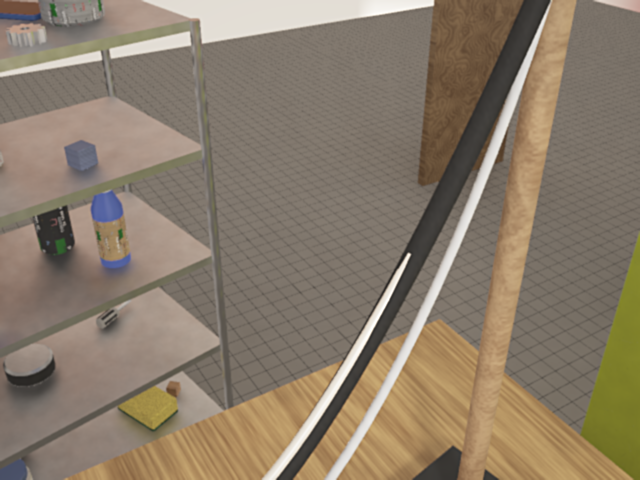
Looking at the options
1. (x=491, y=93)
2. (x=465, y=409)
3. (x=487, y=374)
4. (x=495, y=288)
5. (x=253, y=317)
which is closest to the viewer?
(x=491, y=93)

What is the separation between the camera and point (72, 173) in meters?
1.05

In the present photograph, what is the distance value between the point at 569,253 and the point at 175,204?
145.4cm

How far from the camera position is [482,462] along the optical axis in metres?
0.49

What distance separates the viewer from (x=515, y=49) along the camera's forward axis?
1.038 ft

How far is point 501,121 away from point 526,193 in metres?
0.05

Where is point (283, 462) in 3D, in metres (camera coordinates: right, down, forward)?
(-0.017, 0.104, 0.326)

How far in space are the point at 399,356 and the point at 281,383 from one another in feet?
5.04

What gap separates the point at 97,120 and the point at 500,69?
1.03 metres

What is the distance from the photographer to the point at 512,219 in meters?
0.39

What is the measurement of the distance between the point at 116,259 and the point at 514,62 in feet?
3.24

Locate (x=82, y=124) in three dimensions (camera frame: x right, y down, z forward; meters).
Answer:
(-0.413, -0.201, 1.210)

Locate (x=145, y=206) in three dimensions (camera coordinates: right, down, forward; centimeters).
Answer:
(-34.7, -6.7, 138.3)

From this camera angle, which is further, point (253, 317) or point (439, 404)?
point (253, 317)

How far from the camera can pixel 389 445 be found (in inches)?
23.79

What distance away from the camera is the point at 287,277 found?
7.449 feet

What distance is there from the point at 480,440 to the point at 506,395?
0.19 m

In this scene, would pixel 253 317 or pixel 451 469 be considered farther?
pixel 253 317

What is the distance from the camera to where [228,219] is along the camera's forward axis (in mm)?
2582

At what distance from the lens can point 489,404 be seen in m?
0.46

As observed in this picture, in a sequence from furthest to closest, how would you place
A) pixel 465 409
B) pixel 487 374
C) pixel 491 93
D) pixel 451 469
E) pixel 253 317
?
pixel 253 317 → pixel 465 409 → pixel 451 469 → pixel 487 374 → pixel 491 93

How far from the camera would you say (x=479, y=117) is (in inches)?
12.67
